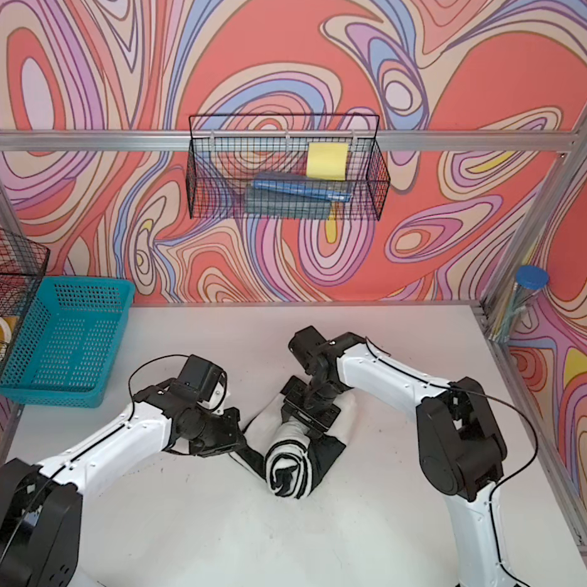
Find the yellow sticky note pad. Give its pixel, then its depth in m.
(324, 161), 0.909 m
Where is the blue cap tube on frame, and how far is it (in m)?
(529, 280), 1.037 m
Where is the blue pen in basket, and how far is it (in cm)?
(285, 187), 89.4 cm
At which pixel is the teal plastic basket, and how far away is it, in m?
(64, 351), 1.129 m
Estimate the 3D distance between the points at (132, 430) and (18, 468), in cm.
13.7
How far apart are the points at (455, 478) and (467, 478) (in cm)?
1.8
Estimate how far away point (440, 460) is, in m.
0.564
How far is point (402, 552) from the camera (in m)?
0.834
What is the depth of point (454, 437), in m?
0.560
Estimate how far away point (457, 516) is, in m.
0.609
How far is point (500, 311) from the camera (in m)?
1.117
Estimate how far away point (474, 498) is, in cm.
58.4
